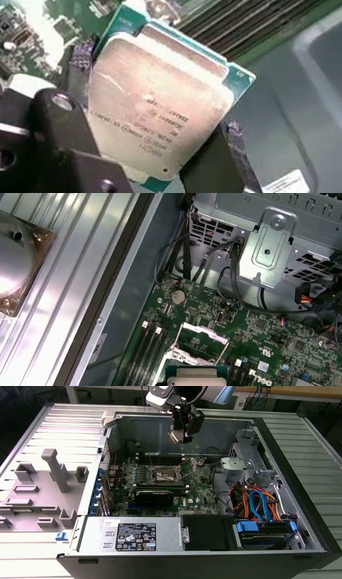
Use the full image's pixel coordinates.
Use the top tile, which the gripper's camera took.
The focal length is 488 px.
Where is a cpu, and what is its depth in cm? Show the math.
Pixel: (172, 97)
Edge pixels: (89, 67), (209, 135)
Size in pixels = sqrt((209 - 89)**2 + (135 - 67)**2) = 138 px
True size ~ 4.3 cm
Depth = focal length * true size / size in pixels = 488 * 4.3 / 138 = 15.2 cm
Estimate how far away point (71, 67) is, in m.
0.14
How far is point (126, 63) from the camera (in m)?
0.14
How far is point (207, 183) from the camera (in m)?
0.14
